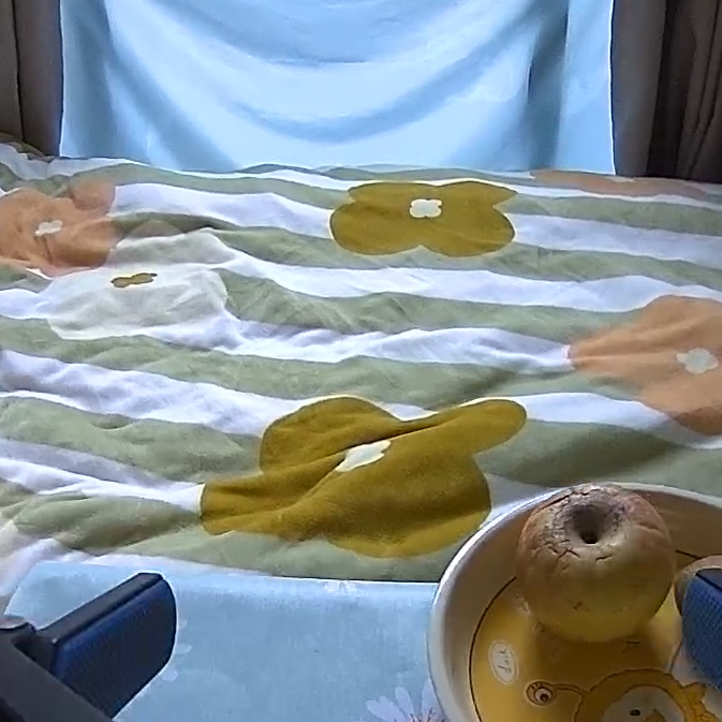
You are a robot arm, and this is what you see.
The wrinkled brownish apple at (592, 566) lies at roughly thirty-three centimetres from the camera.
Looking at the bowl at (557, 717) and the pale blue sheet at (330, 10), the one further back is the pale blue sheet.
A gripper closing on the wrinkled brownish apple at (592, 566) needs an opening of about seven centimetres.
